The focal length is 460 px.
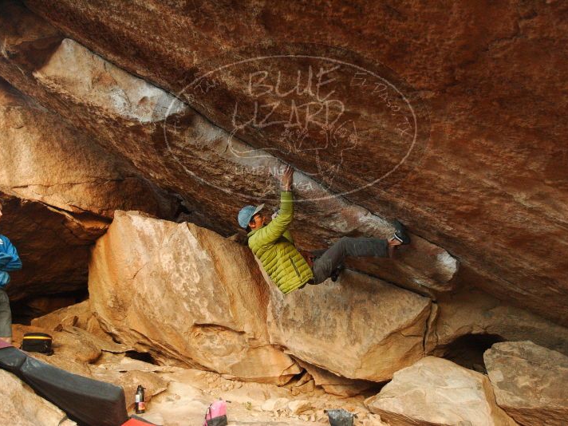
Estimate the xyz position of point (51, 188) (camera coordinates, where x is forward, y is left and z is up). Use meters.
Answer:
(6.18, 3.13, 0.33)

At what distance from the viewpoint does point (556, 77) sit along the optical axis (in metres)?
2.62

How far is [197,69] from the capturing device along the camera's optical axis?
3.86m

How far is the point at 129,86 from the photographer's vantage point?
4633 mm

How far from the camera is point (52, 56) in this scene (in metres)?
4.78

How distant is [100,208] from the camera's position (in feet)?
21.2

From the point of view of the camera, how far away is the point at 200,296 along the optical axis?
5.84 m

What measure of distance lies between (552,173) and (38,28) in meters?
4.80

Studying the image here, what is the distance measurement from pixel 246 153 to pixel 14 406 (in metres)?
2.97

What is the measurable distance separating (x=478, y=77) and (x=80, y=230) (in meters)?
5.67

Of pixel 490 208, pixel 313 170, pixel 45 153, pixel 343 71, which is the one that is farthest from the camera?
pixel 45 153

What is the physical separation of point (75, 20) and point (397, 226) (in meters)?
3.63

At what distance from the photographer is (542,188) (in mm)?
3401

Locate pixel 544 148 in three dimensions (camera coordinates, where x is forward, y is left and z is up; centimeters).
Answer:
(308, -178, 44)

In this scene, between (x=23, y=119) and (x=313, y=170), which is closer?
(x=313, y=170)

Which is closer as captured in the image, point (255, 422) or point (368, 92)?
point (368, 92)

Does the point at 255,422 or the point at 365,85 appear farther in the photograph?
the point at 255,422

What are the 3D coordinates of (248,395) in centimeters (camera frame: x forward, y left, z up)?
(568, 44, -227)

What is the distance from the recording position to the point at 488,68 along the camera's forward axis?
108 inches

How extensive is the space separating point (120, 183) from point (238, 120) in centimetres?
314

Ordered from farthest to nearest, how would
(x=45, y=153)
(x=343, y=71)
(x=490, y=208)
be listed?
(x=45, y=153) → (x=490, y=208) → (x=343, y=71)

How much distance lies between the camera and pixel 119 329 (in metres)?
6.65

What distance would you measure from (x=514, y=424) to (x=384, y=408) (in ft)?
4.24
